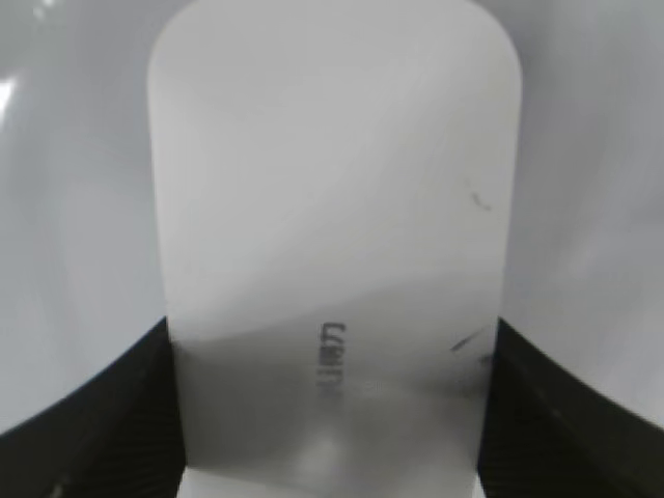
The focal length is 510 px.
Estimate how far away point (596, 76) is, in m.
0.133
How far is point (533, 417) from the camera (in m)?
0.081
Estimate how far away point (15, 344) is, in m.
0.184
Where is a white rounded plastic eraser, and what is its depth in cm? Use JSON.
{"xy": [335, 137], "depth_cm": 8.5}
